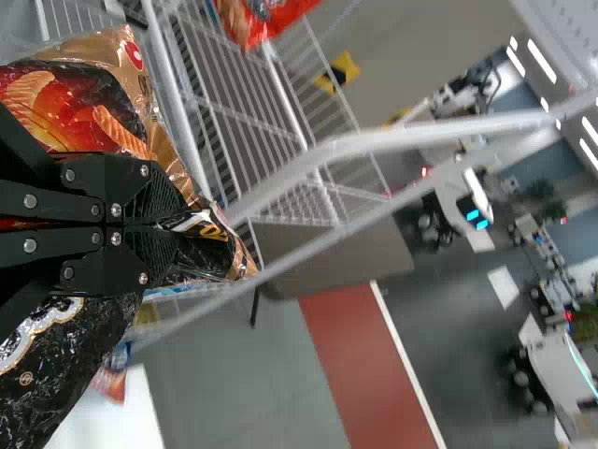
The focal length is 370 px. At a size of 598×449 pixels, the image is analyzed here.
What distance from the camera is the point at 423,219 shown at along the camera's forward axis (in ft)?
12.51

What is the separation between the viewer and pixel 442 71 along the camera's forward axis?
2.07m

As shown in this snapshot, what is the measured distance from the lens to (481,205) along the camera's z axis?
11.500 ft

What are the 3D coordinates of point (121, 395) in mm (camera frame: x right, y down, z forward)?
(-430, 409, 862)

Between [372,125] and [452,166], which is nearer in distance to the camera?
[452,166]

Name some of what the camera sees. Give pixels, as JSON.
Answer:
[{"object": "snack bag", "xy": [94, 104]}]

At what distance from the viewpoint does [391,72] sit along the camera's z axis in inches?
75.80

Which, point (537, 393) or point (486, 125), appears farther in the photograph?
point (537, 393)

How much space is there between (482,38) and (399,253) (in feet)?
4.63

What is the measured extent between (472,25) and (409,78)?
377mm

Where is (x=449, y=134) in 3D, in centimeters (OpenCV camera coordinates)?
(16.8, -10.1, 42.1)

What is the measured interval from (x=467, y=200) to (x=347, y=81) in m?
2.17

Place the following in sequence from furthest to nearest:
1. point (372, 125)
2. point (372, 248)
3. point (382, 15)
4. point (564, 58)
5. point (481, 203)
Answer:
point (481, 203) > point (372, 125) > point (382, 15) > point (372, 248) > point (564, 58)

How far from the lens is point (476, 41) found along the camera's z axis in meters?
1.93

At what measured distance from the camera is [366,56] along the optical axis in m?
1.75

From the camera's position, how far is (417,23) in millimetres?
1667

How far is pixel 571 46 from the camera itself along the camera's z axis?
0.41 meters

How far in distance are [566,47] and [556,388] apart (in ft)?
14.04
